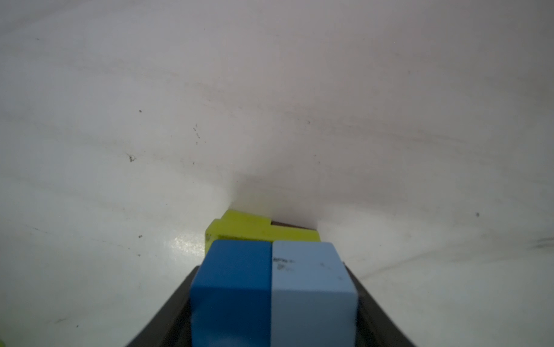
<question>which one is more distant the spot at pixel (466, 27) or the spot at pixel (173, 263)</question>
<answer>The farther one is the spot at pixel (173, 263).</answer>
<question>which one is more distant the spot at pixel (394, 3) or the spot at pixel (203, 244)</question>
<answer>The farther one is the spot at pixel (203, 244).</answer>
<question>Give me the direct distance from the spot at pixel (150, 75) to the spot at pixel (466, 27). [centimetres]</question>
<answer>Around 17.6 cm.</answer>
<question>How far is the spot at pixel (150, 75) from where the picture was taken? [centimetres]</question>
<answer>11.8 cm from the camera.</answer>
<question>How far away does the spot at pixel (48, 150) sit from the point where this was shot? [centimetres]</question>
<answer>Close to 13.3 cm.</answer>
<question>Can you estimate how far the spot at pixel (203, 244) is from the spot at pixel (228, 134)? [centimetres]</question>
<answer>About 7.3 cm, straight-line.</answer>
